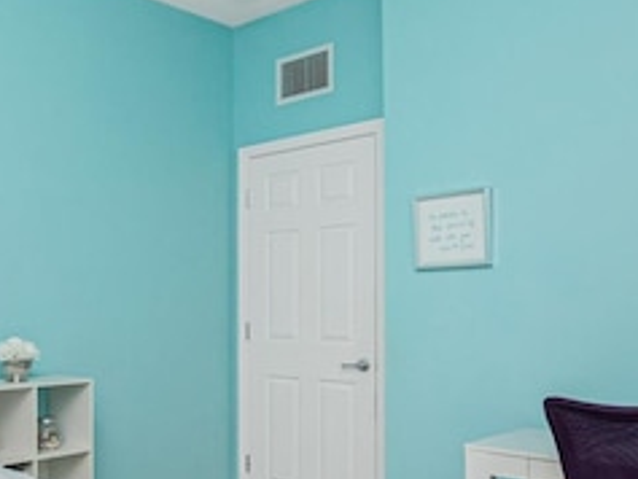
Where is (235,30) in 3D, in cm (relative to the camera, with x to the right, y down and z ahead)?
(-50, -119, 469)

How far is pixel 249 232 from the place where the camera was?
4.54 meters

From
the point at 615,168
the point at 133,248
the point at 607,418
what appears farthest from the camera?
the point at 133,248

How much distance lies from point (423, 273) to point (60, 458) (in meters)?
1.76

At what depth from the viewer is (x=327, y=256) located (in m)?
4.24

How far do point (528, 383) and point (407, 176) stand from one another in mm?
979

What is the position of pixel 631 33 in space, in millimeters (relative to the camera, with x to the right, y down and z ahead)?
(1022, -704, 3221)

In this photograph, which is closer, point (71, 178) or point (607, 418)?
point (607, 418)

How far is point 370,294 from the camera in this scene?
4.09m

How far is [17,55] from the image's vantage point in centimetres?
343

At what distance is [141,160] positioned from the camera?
4048 mm

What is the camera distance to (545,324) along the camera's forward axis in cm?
333

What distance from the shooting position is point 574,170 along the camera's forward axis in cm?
331

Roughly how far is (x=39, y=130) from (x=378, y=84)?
1642 mm

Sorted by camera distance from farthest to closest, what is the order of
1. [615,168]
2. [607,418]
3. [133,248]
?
[133,248]
[615,168]
[607,418]

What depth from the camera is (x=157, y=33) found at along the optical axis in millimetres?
4194

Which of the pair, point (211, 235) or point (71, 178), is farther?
point (211, 235)

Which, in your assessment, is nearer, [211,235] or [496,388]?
[496,388]

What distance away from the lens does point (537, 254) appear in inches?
133

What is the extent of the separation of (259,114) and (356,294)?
3.82 ft

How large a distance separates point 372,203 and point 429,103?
25.0 inches

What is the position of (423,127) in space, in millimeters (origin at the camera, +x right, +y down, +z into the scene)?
(400, -464, 3654)

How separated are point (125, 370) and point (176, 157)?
3.85 feet
